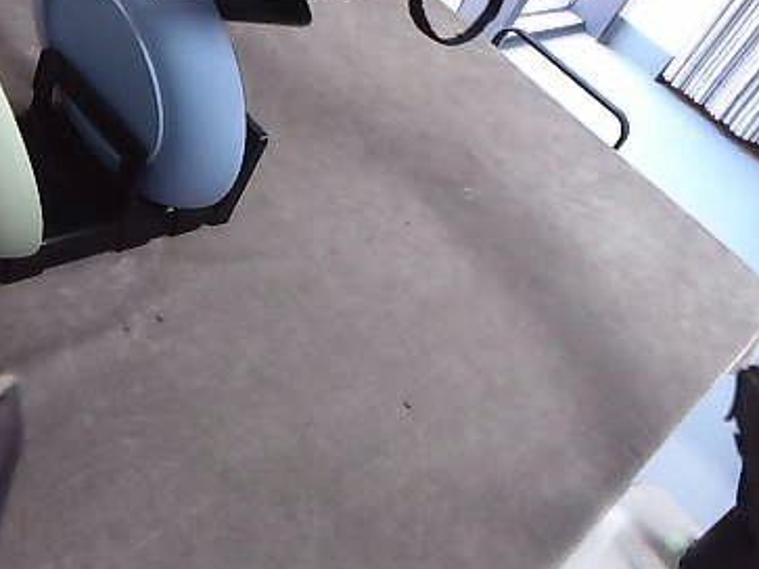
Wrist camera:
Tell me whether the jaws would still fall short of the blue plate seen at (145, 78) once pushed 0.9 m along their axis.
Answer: no
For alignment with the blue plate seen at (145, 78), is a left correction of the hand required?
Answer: yes
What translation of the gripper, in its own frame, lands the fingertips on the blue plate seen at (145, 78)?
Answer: 0.128 m left, 0.061 m down and 0.393 m forward
